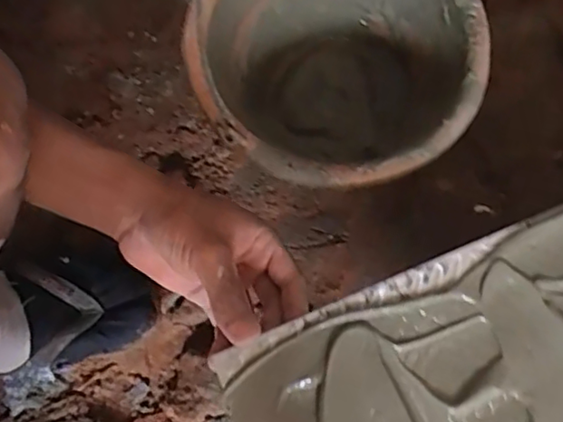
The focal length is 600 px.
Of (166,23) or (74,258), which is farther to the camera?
(166,23)

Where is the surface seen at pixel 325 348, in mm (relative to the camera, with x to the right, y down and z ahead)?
(29, 89, 389)

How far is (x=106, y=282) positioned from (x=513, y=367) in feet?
1.308

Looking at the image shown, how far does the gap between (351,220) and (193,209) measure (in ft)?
0.854

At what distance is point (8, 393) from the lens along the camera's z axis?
2.016ft

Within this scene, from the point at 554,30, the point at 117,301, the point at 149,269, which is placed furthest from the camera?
the point at 554,30

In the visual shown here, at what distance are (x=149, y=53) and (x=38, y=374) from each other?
367 millimetres

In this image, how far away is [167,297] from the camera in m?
0.612

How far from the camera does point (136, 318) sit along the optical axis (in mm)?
590

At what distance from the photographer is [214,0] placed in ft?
1.742

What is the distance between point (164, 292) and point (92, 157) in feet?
0.754

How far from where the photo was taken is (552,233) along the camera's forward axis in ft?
1.323

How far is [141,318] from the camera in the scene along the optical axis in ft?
1.938

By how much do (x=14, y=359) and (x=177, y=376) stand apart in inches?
5.68

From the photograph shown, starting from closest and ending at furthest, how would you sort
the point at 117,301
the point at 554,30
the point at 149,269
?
the point at 149,269 → the point at 117,301 → the point at 554,30

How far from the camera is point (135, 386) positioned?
619mm

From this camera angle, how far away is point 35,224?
2.139 feet

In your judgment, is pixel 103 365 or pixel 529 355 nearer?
pixel 529 355

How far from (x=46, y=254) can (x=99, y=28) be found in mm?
273

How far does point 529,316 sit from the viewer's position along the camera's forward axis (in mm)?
389

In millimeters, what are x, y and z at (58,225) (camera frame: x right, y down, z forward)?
(-237, 15, 660)

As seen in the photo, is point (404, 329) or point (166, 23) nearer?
point (404, 329)

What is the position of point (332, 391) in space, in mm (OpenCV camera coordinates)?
(33, 114, 380)
